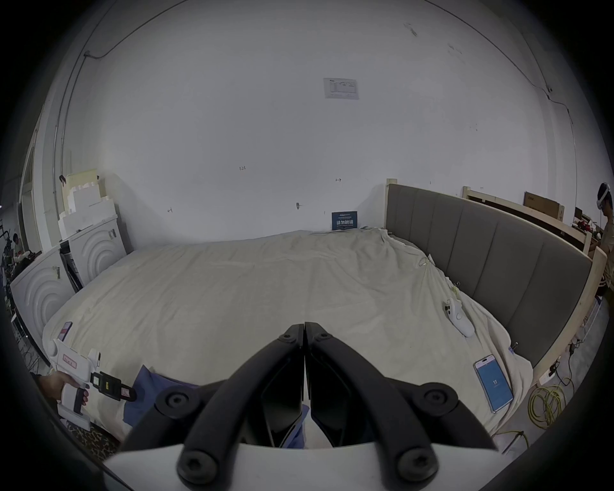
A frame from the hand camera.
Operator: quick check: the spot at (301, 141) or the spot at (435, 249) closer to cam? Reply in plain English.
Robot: The spot at (435, 249), I think.
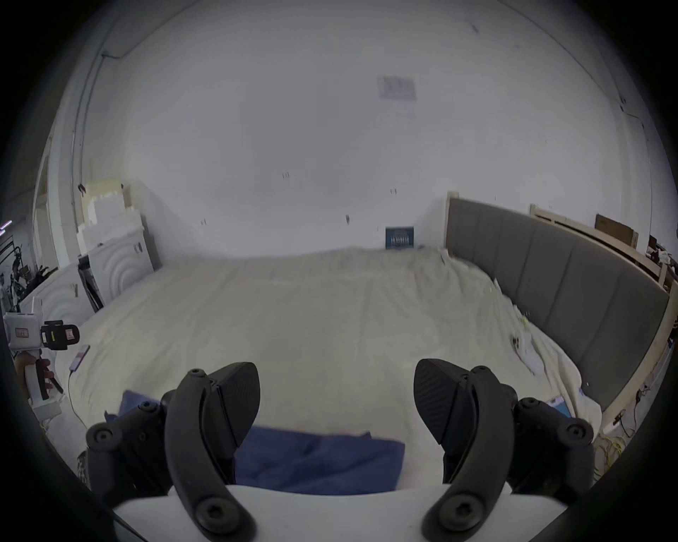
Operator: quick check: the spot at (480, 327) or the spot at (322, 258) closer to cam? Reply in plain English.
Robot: The spot at (480, 327), I think.
